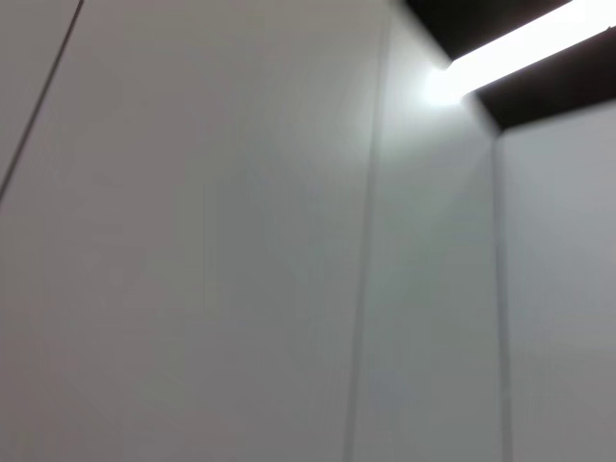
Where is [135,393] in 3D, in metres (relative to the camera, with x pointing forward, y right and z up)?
(0.421, -0.119, -0.114)

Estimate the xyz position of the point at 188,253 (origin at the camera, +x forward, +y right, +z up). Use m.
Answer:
(0.479, -0.093, -0.016)

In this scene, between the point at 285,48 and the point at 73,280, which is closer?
the point at 73,280

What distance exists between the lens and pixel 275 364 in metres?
0.534

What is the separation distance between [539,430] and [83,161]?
2.615 ft

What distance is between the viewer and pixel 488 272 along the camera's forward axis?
0.989m

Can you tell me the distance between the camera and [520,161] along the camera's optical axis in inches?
44.08

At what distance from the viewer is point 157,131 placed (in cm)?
47.9

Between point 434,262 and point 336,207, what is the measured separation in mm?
243

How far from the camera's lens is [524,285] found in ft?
3.346

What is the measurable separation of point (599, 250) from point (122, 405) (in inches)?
32.19

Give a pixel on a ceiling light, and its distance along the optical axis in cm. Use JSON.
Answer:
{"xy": [510, 49], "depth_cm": 234.8}

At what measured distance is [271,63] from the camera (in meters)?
0.613

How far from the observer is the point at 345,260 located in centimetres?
65.4

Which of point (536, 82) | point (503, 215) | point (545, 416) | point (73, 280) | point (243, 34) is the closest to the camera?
point (73, 280)

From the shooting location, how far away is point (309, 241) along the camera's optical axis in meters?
0.608

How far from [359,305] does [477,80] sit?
2034 mm

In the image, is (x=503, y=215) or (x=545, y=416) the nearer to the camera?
(x=545, y=416)
